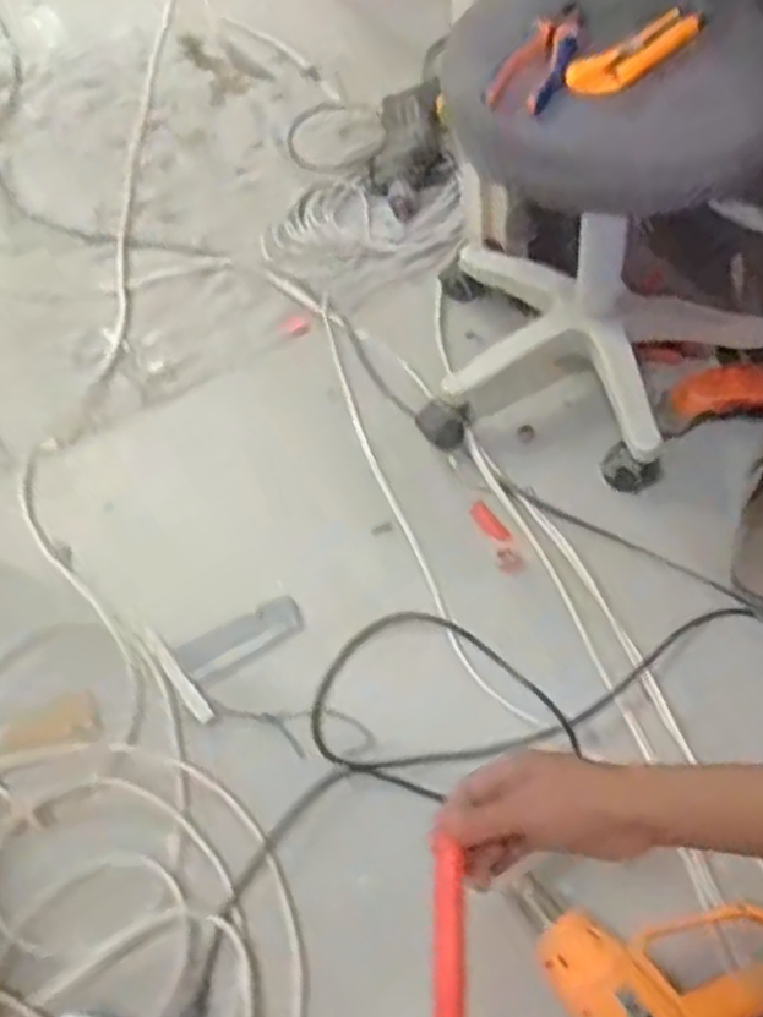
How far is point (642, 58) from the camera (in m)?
0.78
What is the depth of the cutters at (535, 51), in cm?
79.6
